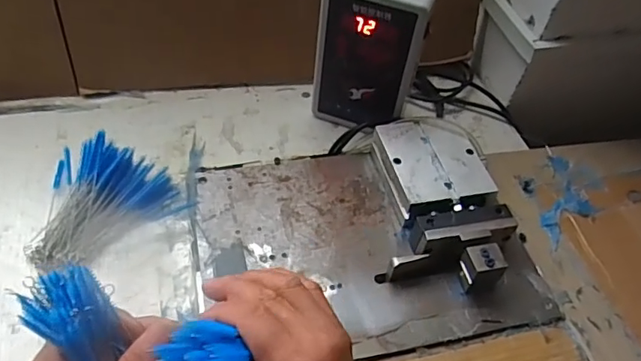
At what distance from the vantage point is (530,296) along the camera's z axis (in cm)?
47.7

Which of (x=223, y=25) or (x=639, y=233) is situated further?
(x=223, y=25)

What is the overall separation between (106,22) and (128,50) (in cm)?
3.9

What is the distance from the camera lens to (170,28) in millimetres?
623

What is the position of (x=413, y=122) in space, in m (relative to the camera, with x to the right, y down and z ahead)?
(0.104, -0.064, 0.564)

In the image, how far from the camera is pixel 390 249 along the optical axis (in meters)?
0.499

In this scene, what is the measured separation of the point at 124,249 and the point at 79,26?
0.925ft

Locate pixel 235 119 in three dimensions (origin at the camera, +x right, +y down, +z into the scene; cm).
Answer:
(-10.4, -7.4, 61.7)

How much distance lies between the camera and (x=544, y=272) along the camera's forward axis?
1.652 feet

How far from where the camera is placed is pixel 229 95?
0.644 meters

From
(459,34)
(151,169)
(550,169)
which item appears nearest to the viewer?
(151,169)

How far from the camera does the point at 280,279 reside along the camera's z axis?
13.89 inches

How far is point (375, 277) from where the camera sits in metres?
0.476

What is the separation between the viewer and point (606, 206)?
0.576 meters

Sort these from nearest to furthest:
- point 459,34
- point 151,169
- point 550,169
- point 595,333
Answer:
point 595,333 → point 151,169 → point 550,169 → point 459,34

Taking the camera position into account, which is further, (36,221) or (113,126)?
(113,126)

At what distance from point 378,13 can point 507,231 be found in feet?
0.808

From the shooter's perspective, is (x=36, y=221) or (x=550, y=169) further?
(x=550, y=169)

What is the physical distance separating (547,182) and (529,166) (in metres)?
0.028

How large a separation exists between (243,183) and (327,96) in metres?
0.151

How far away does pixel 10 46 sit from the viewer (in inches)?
23.01

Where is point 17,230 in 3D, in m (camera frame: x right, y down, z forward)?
(-0.289, 0.048, 0.489)

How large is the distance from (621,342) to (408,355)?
200mm
